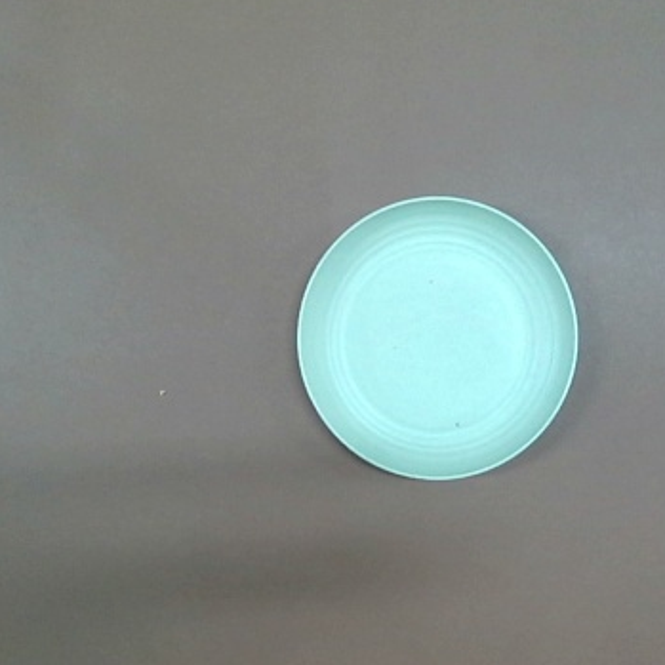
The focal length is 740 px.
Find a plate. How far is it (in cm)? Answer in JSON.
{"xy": [435, 317], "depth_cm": 60.6}
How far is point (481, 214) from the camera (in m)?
0.584
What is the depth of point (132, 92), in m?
0.592
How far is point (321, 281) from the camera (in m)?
0.589
